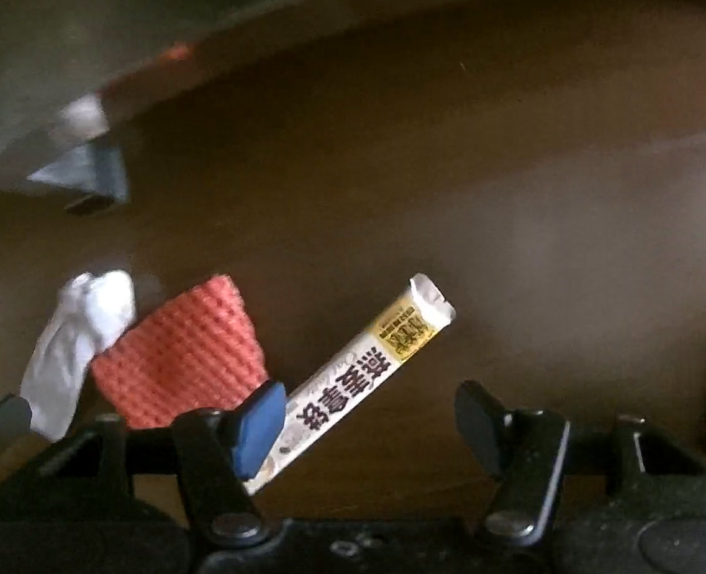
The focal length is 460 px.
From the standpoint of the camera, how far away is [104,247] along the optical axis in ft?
0.82

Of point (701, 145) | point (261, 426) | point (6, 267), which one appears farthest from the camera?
point (6, 267)

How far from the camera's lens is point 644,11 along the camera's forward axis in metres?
0.20

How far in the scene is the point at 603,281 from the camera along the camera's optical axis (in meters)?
0.22

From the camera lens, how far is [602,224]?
0.715 feet

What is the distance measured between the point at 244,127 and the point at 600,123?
0.20m

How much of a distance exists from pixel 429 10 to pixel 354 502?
0.917 feet

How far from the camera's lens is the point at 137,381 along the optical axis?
0.24 metres

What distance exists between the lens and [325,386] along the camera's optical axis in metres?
0.23

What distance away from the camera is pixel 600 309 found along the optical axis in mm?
219

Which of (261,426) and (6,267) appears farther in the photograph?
(6,267)

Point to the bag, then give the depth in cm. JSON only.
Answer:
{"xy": [74, 345], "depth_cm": 24.0}

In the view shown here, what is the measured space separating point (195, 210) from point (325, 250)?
0.08m

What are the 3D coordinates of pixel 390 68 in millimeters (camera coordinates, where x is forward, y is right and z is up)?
(229, 19, 118)

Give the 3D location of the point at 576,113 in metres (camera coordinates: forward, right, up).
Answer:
(0.217, 0.120, 0.095)

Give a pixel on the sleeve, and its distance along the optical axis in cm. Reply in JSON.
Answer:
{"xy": [185, 358], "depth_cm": 23.0}

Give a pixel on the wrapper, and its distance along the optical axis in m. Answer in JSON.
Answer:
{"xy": [366, 376], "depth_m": 0.228}

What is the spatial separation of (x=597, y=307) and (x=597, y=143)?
0.09 meters

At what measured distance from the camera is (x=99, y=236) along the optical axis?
0.826 feet
